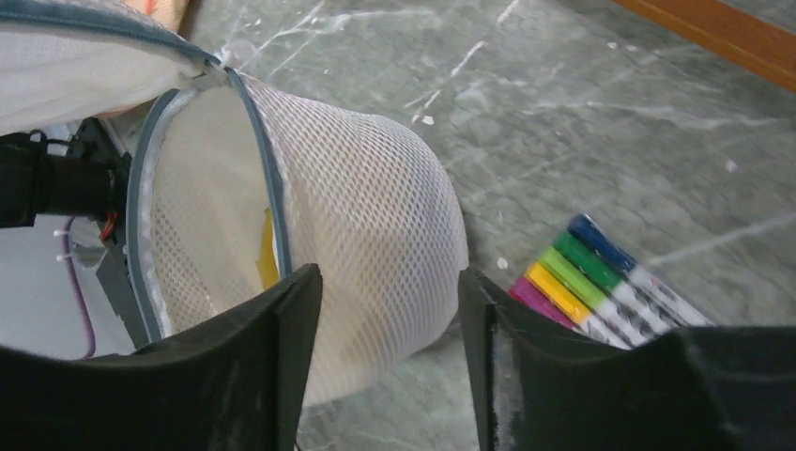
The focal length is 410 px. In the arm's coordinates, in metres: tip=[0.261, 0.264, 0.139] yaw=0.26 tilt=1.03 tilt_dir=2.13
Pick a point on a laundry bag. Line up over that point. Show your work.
Laundry bag: pixel (283, 182)
Going straight down, the gripper lands at: (439, 271)
Error right in the image ≈ -0.029 m
Error up in the image ≈ 0.032 m
Image right, in the arm's axes = (cos(yaw), sin(yaw)) = (cos(0.26), sin(0.26)) = (0.966, 0.257)
Image up, in the arm's axes = (-sin(yaw), cos(yaw)) = (-0.257, 0.966)
Move = error right × image right + error up × image up = -0.029 × (0.966, 0.257) + 0.032 × (-0.257, 0.966) = (-0.036, 0.023) m
Goal = tip + move = (0.261, 0.264) + (-0.036, 0.023) = (0.225, 0.287) m
Length of the move = √((-0.036)² + 0.023²) = 0.043 m
Lined up before the move (within 0.02 m)? 0.043 ≥ 0.02, so no
